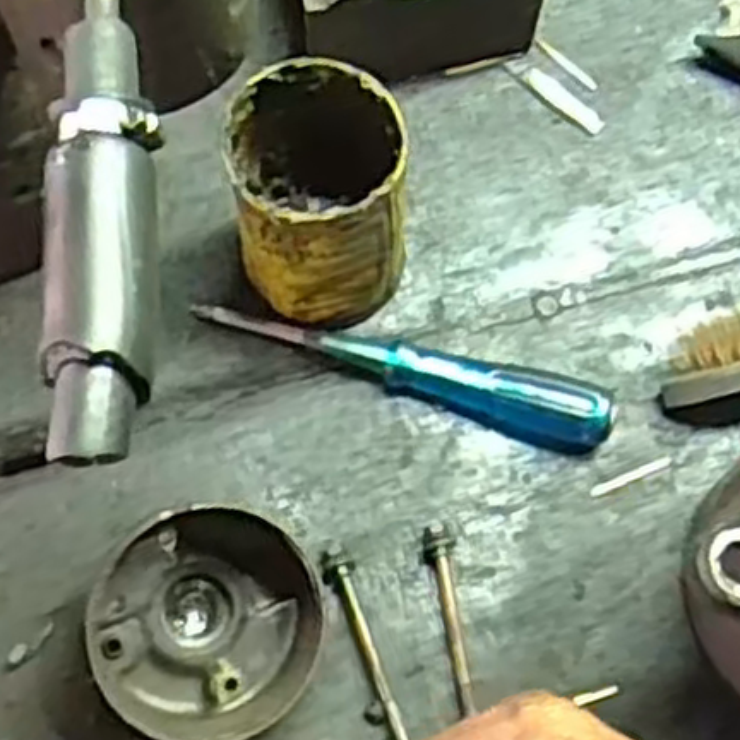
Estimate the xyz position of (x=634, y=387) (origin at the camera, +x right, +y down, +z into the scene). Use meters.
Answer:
(0.125, 0.008, 0.563)

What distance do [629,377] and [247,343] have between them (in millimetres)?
181

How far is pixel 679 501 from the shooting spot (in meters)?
0.55

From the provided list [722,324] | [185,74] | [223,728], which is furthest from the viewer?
[722,324]

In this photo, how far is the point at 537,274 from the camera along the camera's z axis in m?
0.58

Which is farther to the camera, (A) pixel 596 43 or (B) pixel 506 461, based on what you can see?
(A) pixel 596 43

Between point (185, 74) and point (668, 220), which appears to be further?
point (668, 220)

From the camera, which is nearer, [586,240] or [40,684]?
[40,684]

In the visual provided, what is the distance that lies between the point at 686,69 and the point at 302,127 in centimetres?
21.6

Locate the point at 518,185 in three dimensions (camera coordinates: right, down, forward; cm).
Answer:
(7.5, -9.3, 59.8)

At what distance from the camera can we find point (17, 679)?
0.53 metres

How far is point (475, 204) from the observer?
0.59m

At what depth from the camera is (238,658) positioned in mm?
526

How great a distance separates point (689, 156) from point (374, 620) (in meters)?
0.28

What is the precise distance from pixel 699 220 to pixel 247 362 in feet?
0.77

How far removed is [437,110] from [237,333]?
0.16 meters

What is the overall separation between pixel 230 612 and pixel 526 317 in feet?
0.63

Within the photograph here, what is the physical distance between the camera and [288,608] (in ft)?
1.74

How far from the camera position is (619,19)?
63.5cm

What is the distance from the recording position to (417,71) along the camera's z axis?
604 millimetres

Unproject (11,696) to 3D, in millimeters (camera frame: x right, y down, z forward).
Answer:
(-149, 135, 527)

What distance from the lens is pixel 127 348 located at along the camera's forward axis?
31.2 centimetres

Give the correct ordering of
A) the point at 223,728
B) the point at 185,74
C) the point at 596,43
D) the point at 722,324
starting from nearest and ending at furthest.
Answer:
the point at 185,74, the point at 223,728, the point at 722,324, the point at 596,43
